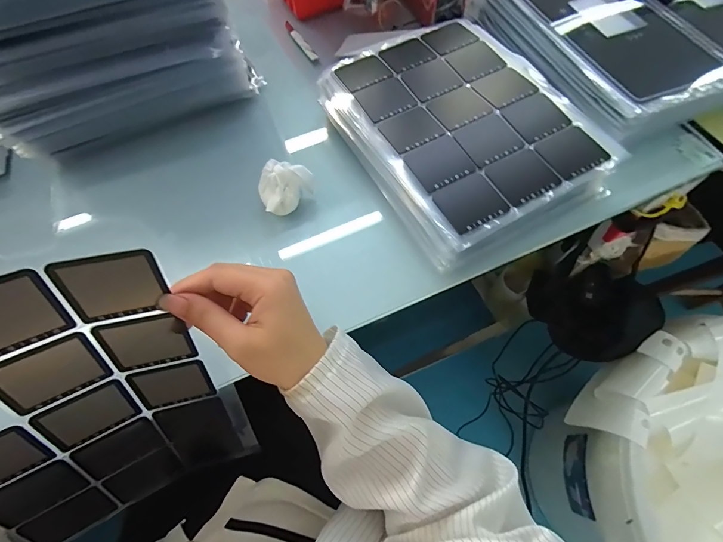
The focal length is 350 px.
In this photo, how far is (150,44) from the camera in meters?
0.37

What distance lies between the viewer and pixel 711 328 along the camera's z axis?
1.703 feet

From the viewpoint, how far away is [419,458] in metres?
0.27

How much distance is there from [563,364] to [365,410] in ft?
1.64

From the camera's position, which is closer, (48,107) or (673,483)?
(48,107)

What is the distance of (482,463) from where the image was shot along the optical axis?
31.7 cm

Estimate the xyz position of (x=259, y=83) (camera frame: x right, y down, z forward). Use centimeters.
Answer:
(-13.7, -25.1, 47.3)

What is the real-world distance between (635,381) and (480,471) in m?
0.36

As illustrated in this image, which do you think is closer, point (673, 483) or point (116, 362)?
point (116, 362)

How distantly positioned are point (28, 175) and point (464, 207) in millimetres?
513

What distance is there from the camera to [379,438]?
25.3cm

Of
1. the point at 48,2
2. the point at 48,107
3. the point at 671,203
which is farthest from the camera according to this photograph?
the point at 671,203

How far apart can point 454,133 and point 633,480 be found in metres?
0.50

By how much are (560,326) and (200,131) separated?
0.65 meters

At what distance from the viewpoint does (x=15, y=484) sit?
0.26m

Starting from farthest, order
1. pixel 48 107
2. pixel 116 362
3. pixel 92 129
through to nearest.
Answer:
1. pixel 92 129
2. pixel 48 107
3. pixel 116 362

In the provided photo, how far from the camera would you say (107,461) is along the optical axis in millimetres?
298

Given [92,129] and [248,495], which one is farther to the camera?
[92,129]

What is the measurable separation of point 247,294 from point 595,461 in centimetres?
64.8

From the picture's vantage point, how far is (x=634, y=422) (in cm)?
48.6

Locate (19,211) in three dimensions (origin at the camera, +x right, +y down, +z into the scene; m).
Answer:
(-0.413, -0.072, 0.428)

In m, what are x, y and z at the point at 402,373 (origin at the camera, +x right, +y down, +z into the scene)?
(0.110, 0.272, 0.942)

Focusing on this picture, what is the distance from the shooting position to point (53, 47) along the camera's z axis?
35.1 cm
